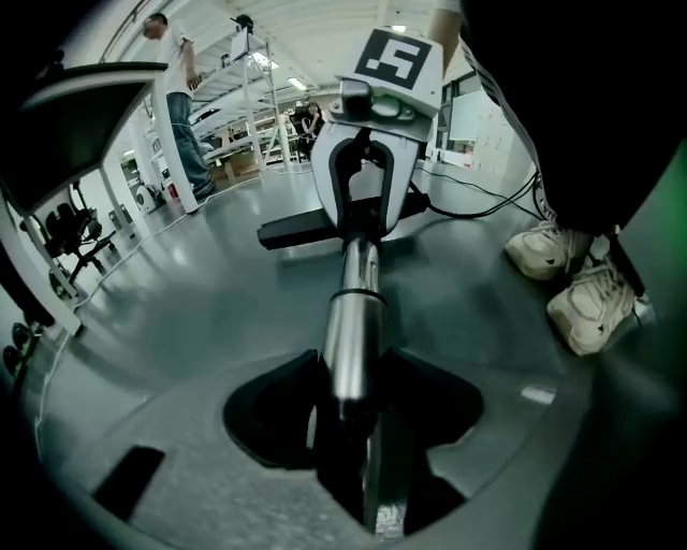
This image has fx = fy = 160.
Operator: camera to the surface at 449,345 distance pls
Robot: Around 13.2 cm.
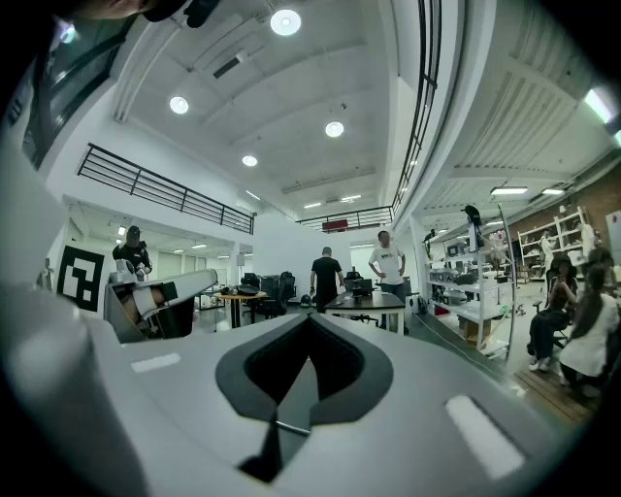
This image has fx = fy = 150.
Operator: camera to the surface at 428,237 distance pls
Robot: Around 240.2 cm.
